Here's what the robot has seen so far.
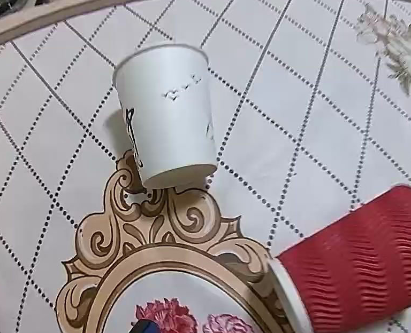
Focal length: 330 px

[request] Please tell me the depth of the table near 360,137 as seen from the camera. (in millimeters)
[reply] 276 millimeters.
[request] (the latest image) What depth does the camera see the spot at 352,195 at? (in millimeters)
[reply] 253 millimeters.
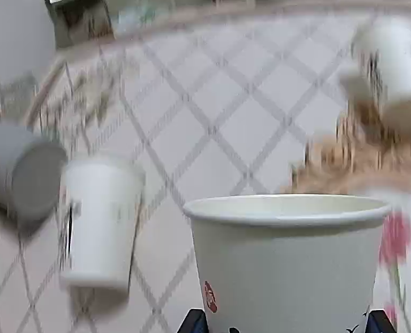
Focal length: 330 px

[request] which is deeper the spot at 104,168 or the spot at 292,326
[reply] The spot at 104,168.
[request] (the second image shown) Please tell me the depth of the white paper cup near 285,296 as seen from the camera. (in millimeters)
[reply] 76 millimeters.
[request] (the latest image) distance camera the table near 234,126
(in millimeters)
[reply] 308 millimeters.
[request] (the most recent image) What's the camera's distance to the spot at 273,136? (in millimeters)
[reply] 288 millimeters.
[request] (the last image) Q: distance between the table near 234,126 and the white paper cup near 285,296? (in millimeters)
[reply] 242 millimeters.
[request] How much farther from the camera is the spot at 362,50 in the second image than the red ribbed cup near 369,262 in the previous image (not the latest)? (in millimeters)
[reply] 97 millimeters.
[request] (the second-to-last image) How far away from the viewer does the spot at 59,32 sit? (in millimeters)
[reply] 320 millimeters.
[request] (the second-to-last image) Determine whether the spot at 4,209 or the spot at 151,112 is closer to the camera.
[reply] The spot at 151,112.
